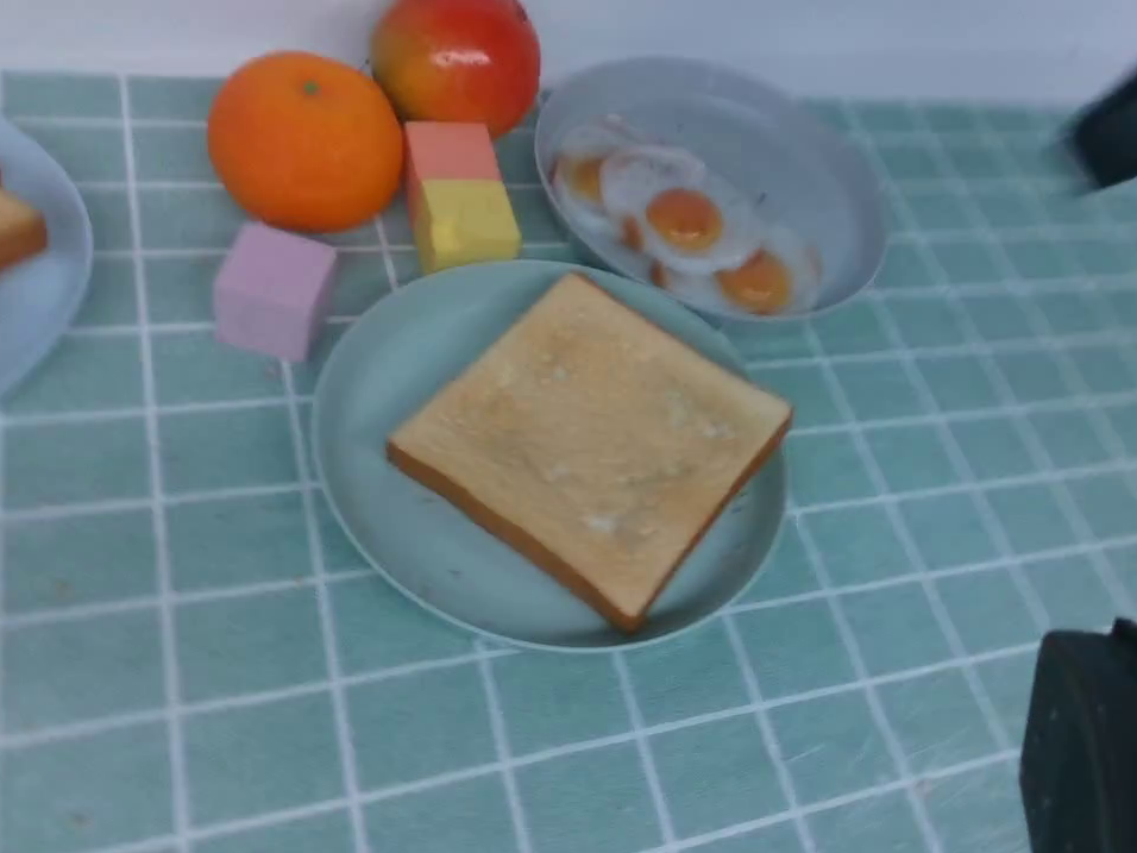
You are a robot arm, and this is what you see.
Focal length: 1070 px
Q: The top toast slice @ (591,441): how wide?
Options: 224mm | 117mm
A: 117mm
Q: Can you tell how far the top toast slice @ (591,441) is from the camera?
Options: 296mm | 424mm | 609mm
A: 424mm
